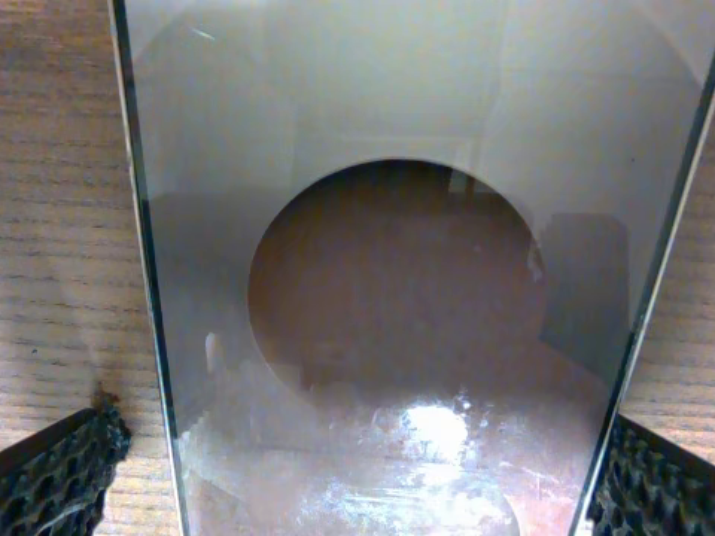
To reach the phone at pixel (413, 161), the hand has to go right.
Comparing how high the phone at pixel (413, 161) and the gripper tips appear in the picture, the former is higher.
